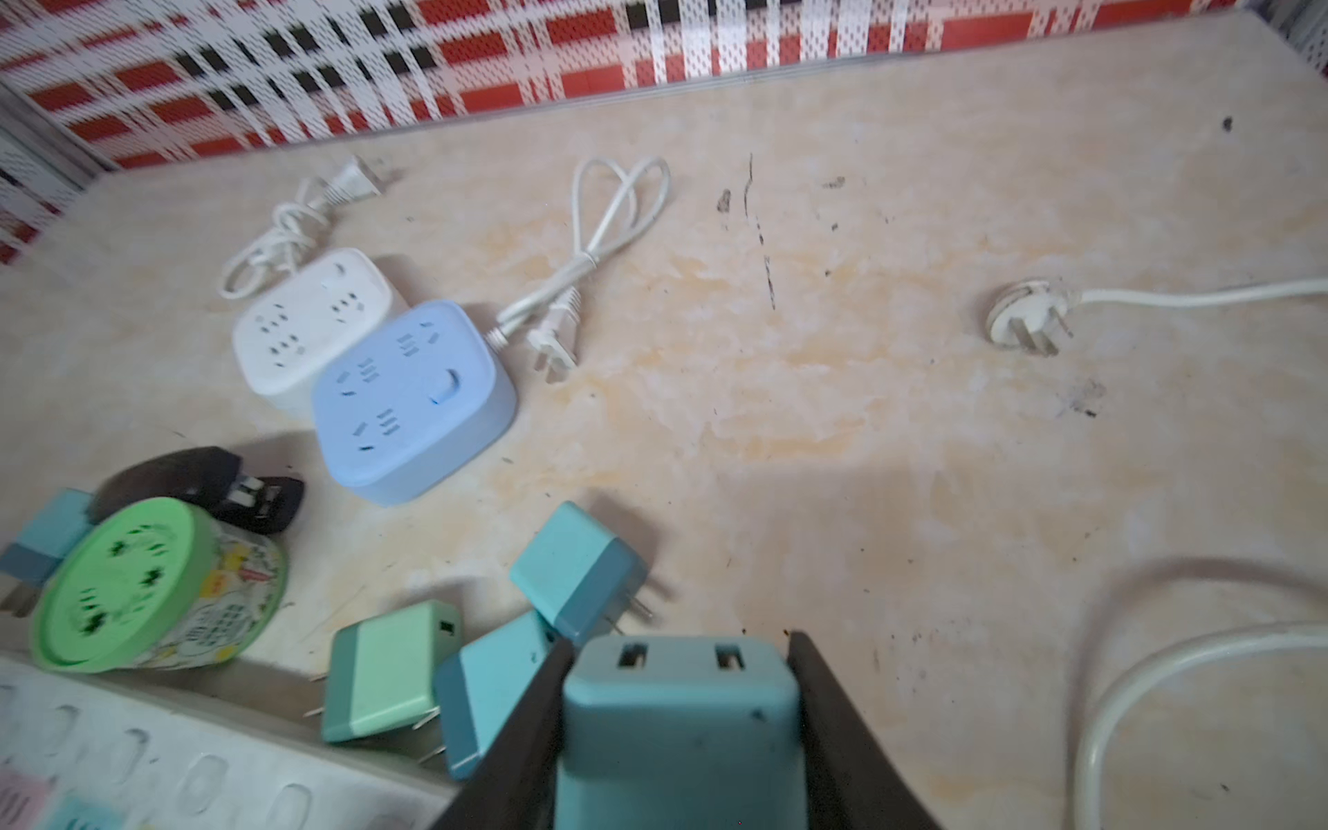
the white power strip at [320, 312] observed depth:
30.0 cm.
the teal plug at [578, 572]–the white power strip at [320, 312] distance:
24.8 cm.
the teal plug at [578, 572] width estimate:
4.8 cm.
